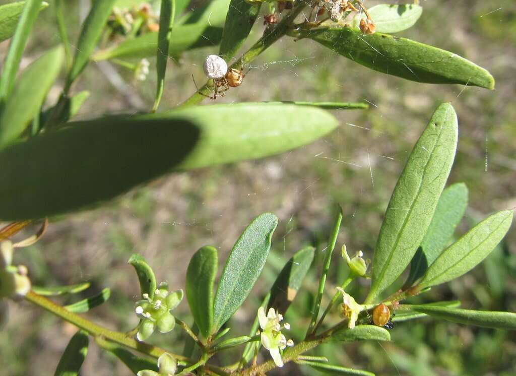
| real distance the cluster of buds near (157,311) to the spider near (221,75) | 1.5 in |
| length (the green leaf near (413,199)) | 1.3 in |
| the cluster of buds near (157,311) depth (from camera) | 4.1 in |
| object length the cluster of buds near (157,311) | 0.4 in |
| the cluster of buds near (157,311) est. width | 0.3 in |
